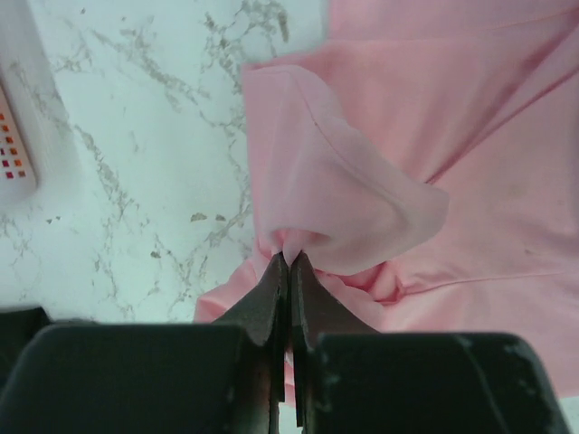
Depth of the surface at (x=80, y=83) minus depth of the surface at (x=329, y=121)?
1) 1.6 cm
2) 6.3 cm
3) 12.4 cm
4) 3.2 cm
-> 3)
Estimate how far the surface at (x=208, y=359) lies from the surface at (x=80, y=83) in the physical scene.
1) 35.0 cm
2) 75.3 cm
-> 1)
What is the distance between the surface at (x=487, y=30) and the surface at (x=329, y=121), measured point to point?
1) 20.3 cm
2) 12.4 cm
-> 2)
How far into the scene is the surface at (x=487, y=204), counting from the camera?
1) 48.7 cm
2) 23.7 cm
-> 2)
